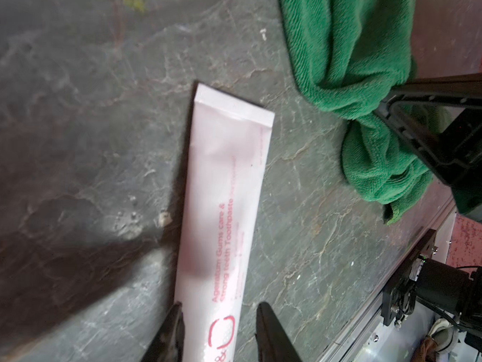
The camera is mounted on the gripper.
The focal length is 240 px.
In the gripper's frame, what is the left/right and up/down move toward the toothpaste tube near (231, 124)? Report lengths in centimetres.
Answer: 0.5 to the right; 5.7 up
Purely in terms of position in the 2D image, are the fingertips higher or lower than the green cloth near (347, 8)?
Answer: lower
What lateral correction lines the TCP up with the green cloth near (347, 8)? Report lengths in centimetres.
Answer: 7.5 to the right
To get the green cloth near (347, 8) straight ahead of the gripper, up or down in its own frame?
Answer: up
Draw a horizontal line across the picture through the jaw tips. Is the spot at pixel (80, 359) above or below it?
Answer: below
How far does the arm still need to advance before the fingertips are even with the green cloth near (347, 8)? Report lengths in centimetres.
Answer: 10.7
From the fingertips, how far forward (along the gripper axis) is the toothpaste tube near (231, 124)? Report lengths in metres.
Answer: 0.057
